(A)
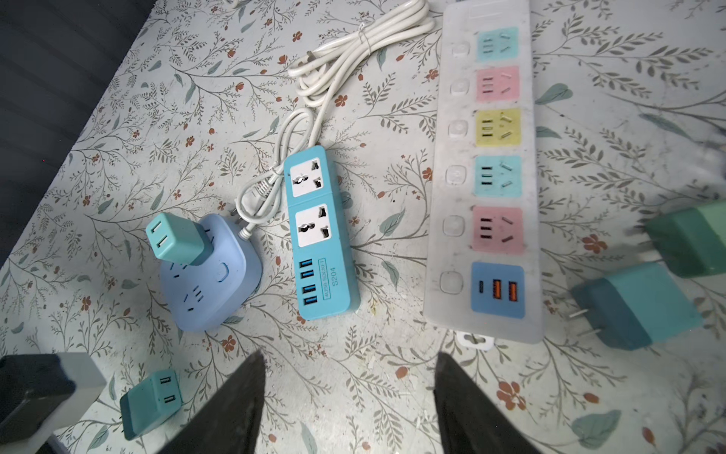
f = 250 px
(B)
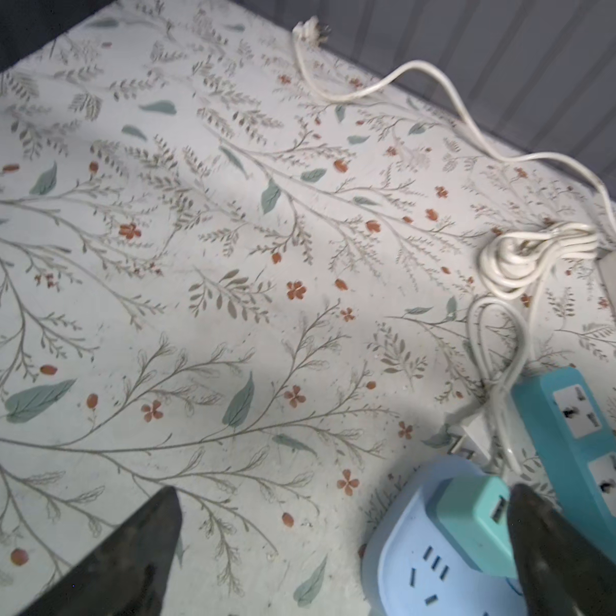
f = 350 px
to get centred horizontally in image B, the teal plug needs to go left.
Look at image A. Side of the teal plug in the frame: left.
